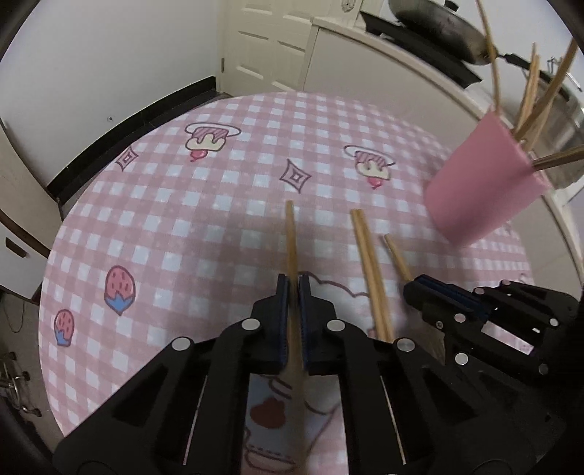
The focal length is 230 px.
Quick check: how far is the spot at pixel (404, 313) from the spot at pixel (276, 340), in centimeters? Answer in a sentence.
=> It's about 10.5 cm.
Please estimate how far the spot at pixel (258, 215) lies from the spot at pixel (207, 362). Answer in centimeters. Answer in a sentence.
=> It's about 10.4 cm.
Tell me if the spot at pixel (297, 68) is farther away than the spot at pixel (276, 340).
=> yes
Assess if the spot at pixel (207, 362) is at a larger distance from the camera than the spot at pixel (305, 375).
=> no
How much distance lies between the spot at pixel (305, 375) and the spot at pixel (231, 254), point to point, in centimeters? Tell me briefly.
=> Around 8.6 cm.
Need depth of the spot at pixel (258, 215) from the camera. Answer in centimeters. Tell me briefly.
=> Roughly 15.3 cm from the viewpoint.
